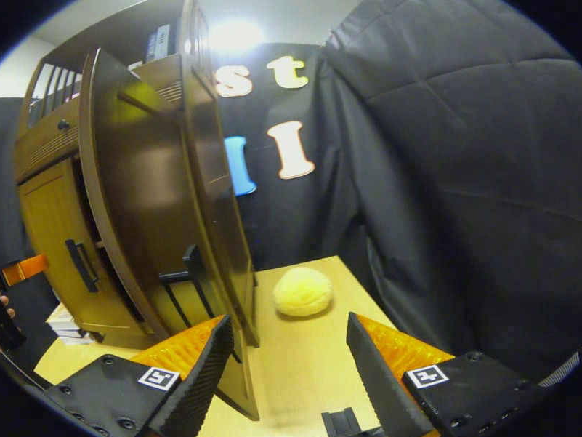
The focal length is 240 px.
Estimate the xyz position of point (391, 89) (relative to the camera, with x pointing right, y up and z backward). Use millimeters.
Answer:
(348, 504, -635)

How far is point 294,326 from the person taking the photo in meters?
0.57

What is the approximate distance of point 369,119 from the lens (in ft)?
2.85

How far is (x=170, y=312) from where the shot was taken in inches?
5.83

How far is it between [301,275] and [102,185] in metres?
0.58

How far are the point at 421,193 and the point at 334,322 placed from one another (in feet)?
1.79

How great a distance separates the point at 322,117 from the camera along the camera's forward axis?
3.579 ft

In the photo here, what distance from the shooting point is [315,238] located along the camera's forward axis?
1.19 m

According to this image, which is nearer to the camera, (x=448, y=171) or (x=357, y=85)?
(x=448, y=171)

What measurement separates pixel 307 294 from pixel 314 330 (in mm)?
113

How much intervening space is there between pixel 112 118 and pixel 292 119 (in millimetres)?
1081

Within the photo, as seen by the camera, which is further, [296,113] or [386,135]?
[296,113]

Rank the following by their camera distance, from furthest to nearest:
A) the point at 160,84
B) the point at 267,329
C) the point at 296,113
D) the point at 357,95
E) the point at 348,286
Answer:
the point at 296,113 → the point at 357,95 → the point at 348,286 → the point at 267,329 → the point at 160,84

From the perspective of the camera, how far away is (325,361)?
0.42 meters

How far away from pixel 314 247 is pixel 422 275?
0.58 meters

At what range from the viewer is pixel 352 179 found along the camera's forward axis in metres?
1.06

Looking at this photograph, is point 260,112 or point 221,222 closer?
point 221,222

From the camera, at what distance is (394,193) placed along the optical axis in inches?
34.29

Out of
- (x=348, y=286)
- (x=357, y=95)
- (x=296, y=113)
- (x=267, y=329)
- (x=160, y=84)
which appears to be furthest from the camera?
(x=296, y=113)

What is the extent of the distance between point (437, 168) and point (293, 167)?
686 millimetres

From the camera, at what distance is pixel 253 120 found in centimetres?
103.5

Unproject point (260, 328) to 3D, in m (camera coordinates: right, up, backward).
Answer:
(-0.085, -0.349, -0.584)

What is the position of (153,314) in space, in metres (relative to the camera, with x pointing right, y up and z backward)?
(-0.092, -0.072, -0.124)
